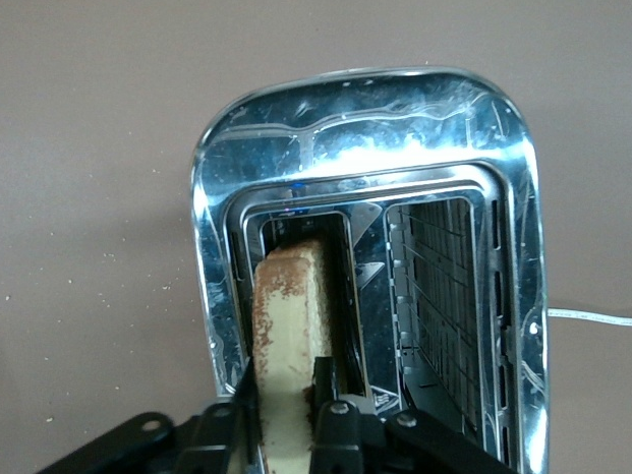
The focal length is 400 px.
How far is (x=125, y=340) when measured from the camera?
360 mm

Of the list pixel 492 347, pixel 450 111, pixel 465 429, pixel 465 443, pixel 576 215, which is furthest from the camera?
pixel 576 215

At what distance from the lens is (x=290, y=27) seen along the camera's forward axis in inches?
12.58

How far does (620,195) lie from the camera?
343 millimetres

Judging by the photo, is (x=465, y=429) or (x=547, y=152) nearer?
(x=465, y=429)

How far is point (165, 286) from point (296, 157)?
9.60 inches

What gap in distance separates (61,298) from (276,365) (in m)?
0.309

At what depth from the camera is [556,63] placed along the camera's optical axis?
32.5 centimetres

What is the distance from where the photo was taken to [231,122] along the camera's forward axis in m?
0.159

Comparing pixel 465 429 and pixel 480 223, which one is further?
pixel 465 429

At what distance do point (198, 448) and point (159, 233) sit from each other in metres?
0.278

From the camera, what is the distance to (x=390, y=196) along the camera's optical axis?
0.165 meters

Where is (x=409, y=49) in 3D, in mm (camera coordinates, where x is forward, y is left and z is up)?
(323, -77, 155)

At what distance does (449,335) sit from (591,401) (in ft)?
0.854

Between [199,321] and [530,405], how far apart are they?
0.890 ft

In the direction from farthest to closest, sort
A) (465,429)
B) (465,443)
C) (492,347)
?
(465,429)
(492,347)
(465,443)

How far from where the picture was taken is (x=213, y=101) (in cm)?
32.8

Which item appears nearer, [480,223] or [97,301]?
[480,223]

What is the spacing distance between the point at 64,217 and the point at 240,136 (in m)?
0.265

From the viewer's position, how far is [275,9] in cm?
31.7

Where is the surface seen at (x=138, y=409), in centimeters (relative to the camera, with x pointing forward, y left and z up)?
(37.1, 16.8, -16.4)

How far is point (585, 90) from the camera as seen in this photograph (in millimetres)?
329

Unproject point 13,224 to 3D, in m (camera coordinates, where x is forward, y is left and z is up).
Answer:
(0.343, 0.266, 0.011)
